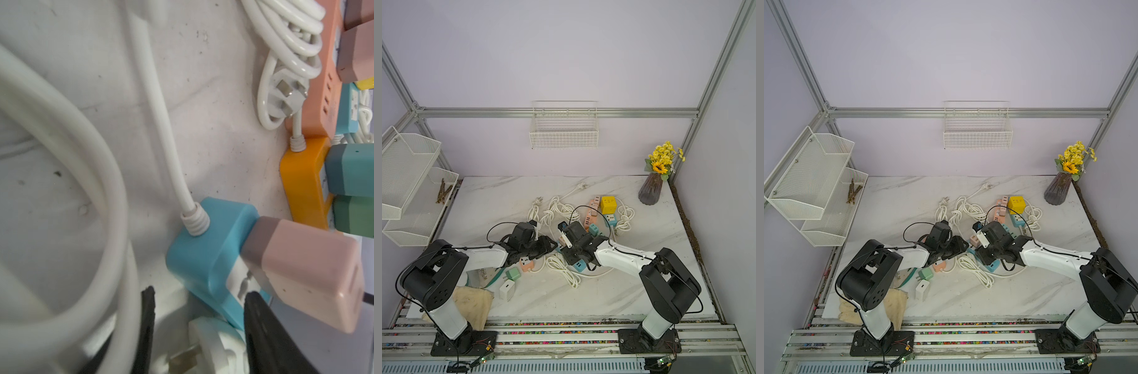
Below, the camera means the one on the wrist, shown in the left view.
Q1. how far do the fingers have to go forward to get to the teal charger at column 361, row 168
A: 10.2 centimeters B: 6.2 centimeters
A1. A

Q2. L/R offset to the teal charger at column 361, row 168 from the tips?
A: right: 13.5 centimeters B: left: 13.5 centimeters
A2. A

Q3. Should you shift left or right to be lined up with the green charger at column 364, row 217?
A: right B: left
A3. A

Q4. How far is it, along the gripper's heading, from the fingertips to the green charger at column 364, row 217?
A: 10.5 centimeters B: 15.4 centimeters
A4. A

Q5. Please tell me how far I should go up or down in the gripper's own frame to center on the teal charger at column 361, row 168.
A5. up: 1.9 centimeters

